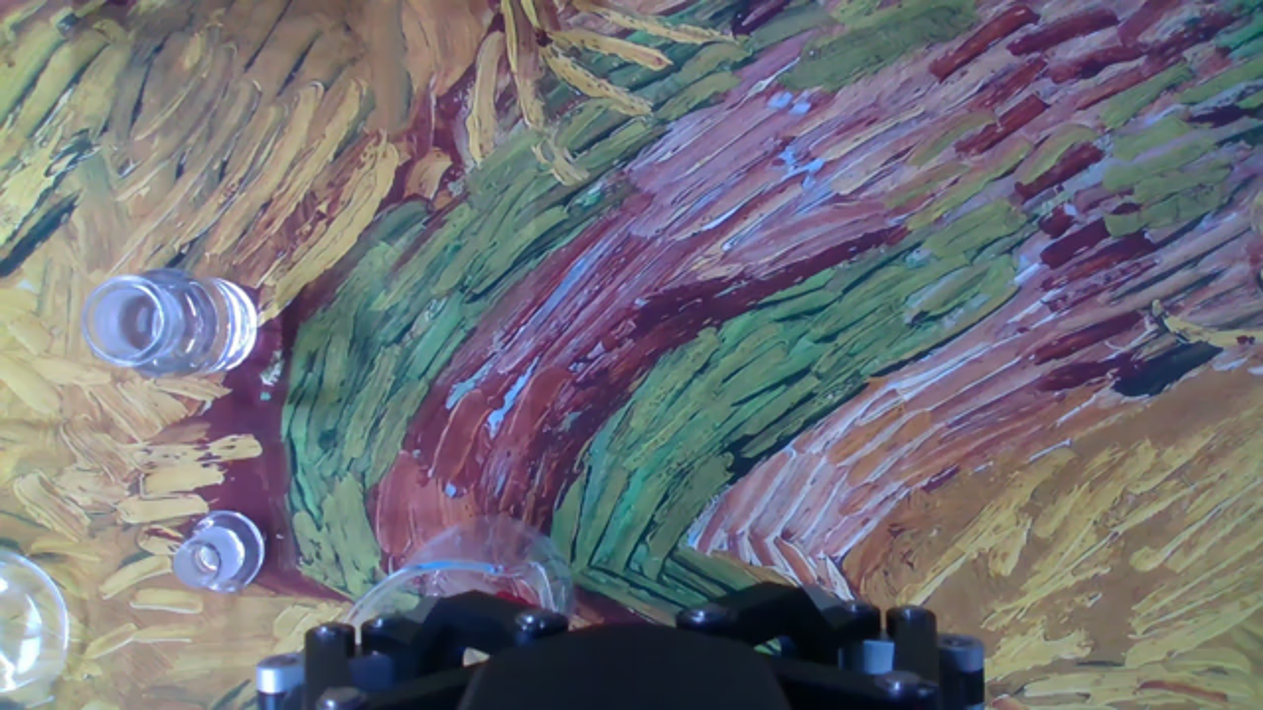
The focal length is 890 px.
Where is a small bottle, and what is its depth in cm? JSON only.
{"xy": [168, 322], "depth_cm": 34.8}
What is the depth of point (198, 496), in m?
0.421
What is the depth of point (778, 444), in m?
0.427
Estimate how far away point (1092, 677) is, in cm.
43.0
